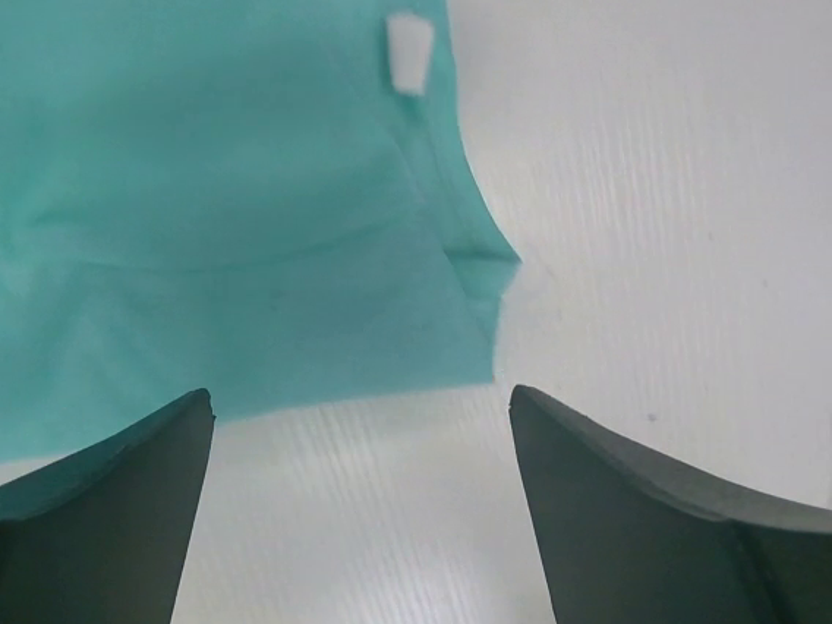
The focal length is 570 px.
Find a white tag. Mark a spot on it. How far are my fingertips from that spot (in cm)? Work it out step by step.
Where the fingertips would meet: pixel (359, 400), depth: about 14.9 cm
White tag: pixel (407, 50), depth: about 21.5 cm
Forward = object depth - fingertip depth = 21.5 - 14.9 = 6.6 cm
Right of the fingertips: about 1.8 cm
Down from the fingertips: about -12.5 cm
Distance = sqrt(forward^2 + right^2 + down^2) = sqrt(6.6^2 + 1.8^2 + (-12.5)^2) = 14.2 cm
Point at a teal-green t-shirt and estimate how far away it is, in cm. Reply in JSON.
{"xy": [188, 194], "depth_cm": 22.2}
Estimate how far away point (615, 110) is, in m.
0.23
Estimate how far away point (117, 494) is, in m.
0.09
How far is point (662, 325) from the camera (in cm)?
25.1
